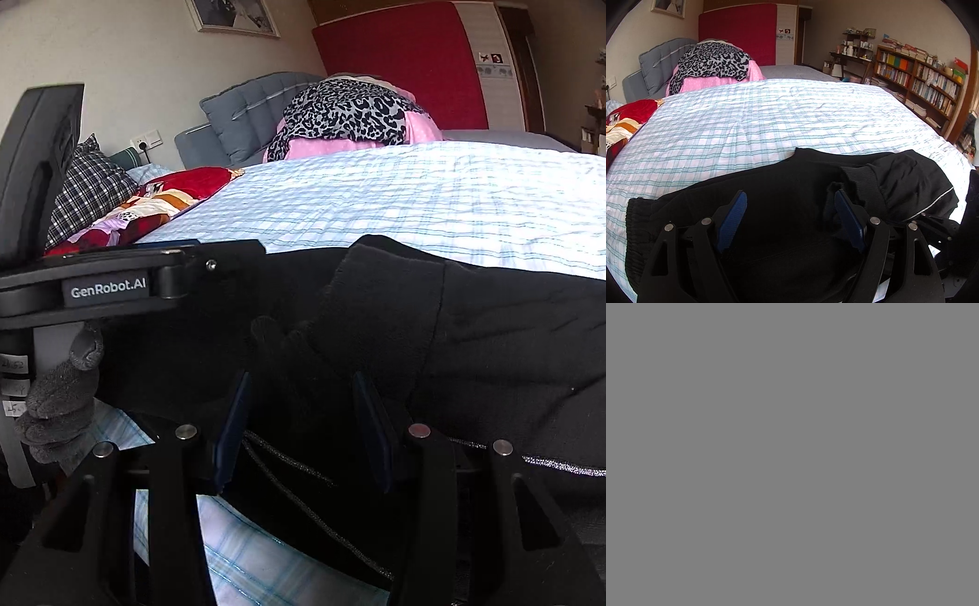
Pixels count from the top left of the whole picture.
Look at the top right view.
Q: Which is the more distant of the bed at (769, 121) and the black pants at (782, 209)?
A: the bed
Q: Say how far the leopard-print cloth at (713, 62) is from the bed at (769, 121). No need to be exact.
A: roughly 0.78 m
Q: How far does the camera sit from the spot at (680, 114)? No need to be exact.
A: roughly 0.40 m
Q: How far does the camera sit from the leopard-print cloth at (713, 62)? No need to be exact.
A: roughly 0.72 m
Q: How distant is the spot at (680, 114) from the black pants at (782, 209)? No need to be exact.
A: roughly 0.50 m
